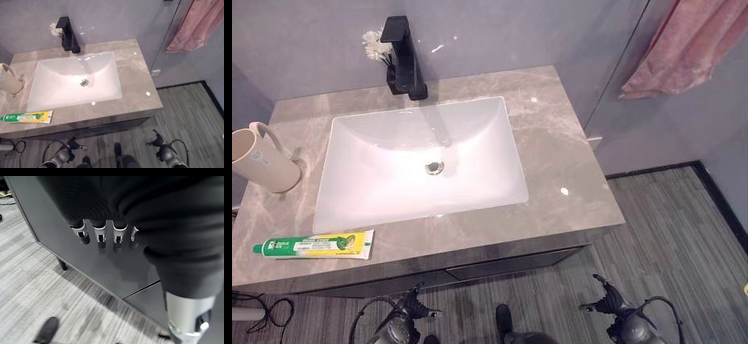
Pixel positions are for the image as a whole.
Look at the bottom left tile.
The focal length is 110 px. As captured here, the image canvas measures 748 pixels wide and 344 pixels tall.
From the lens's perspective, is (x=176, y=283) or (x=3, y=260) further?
(x=3, y=260)

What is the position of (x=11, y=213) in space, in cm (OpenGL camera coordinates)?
(-74.3, 38.3, -77.8)

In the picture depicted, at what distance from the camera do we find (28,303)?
0.570 meters

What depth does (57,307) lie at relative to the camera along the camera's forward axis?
59.1cm

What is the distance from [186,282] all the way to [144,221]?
1.68 inches

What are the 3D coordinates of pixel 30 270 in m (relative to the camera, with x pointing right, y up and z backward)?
(-0.492, -0.021, -0.647)

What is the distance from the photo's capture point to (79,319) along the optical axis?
1.933ft

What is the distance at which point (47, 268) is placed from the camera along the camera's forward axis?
670 mm

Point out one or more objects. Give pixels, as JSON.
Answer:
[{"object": "dark cabinet", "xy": [105, 266]}]

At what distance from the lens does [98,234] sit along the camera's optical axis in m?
0.157

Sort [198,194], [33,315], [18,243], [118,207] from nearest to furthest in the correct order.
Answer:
[198,194] → [118,207] → [33,315] → [18,243]

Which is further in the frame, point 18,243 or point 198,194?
point 18,243

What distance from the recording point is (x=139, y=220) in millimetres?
62

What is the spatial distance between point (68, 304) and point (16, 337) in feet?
0.839

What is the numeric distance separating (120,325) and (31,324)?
17.82 inches

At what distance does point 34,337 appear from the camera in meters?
0.515

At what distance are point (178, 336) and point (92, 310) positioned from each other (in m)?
0.586

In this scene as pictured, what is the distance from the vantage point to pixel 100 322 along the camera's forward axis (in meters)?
0.606
